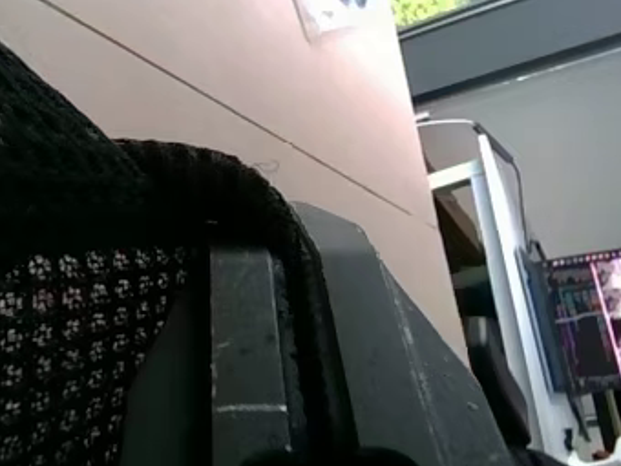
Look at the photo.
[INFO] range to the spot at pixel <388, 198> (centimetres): 61
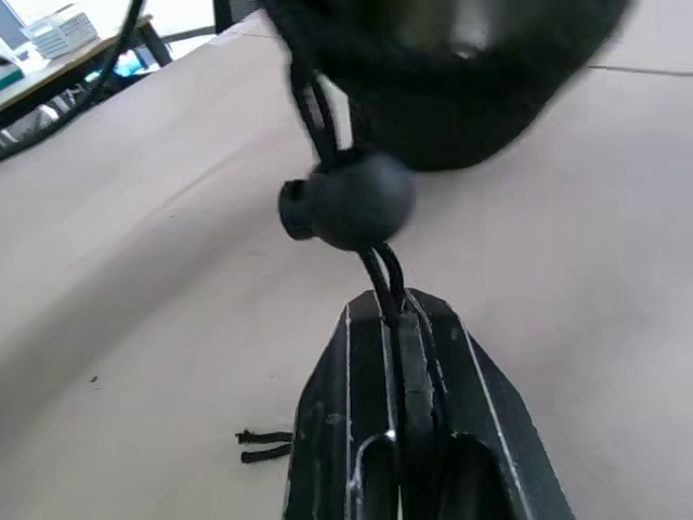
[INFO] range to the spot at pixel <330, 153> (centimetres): 7
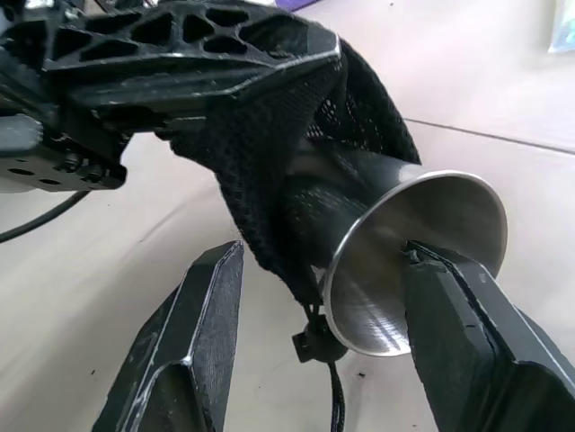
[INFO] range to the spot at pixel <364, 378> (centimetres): 13
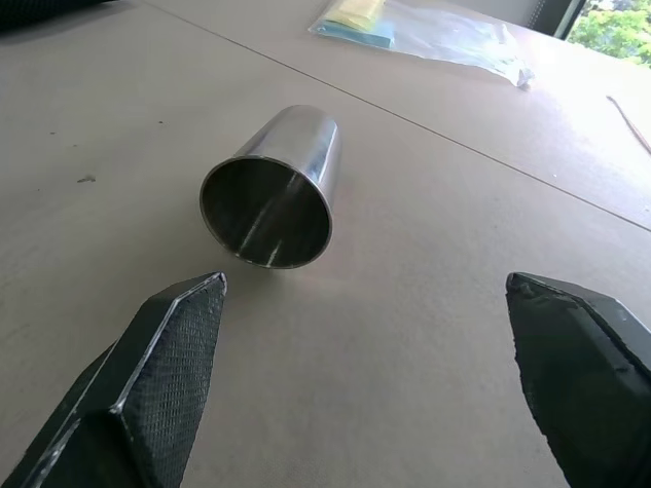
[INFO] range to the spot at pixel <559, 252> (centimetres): 24
